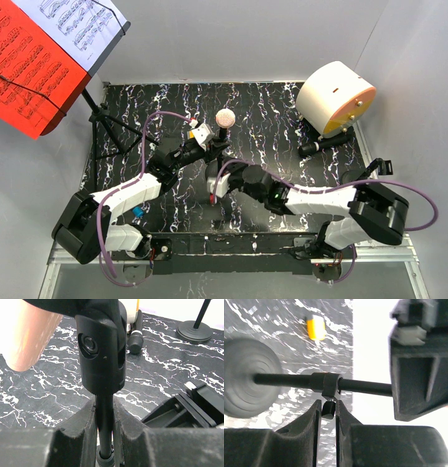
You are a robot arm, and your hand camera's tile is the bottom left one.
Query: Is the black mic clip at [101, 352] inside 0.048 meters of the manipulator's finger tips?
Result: No.
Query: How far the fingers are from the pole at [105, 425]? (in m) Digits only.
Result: 0.042
